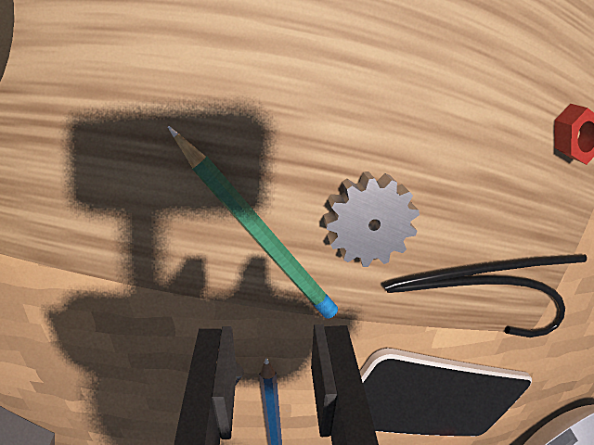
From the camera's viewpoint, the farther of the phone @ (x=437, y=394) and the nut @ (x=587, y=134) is the phone.
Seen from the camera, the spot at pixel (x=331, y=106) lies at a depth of 14.5 centimetres.
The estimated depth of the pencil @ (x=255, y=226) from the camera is 15.5 centimetres.
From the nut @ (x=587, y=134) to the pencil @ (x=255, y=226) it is 17.8 centimetres.
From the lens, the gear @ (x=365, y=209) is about 15.3 centimetres away.
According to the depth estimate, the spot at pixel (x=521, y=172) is 16.3 centimetres from the camera.
